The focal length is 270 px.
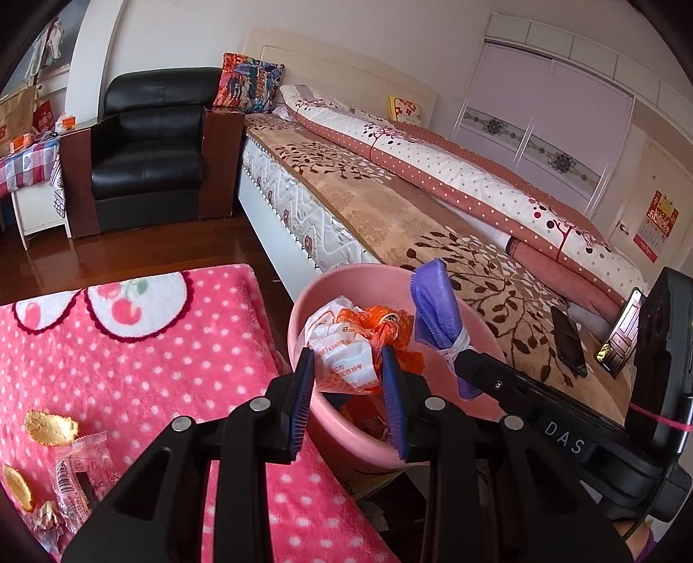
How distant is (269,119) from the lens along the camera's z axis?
113.8 cm

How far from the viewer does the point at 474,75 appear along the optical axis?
2.014 m

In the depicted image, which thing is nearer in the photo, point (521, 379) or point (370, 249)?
point (521, 379)

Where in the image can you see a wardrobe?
(555, 113)

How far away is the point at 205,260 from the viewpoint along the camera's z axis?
97.9 centimetres

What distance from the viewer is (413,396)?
8.4 cm

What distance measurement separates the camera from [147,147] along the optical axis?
88.6cm

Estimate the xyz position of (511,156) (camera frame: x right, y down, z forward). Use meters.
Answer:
(1.607, -1.263, 2.038)

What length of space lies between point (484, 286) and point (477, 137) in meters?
2.752

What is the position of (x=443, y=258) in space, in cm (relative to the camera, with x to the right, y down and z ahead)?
(15.7, -4.4, 41.6)

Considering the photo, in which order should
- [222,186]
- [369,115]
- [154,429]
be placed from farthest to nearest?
1. [369,115]
2. [222,186]
3. [154,429]

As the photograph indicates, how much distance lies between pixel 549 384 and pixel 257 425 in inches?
13.85

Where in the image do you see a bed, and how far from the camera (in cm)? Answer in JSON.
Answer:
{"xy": [390, 208], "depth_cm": 52.6}

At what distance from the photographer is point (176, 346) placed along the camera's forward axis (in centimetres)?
18.6

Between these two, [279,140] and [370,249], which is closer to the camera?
[370,249]

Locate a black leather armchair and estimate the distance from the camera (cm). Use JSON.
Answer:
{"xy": [152, 147], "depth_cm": 88.9}

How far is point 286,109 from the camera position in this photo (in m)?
1.247

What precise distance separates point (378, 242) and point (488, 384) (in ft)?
1.138

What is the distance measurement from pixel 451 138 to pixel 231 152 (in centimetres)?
245.8

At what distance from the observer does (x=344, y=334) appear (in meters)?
0.122
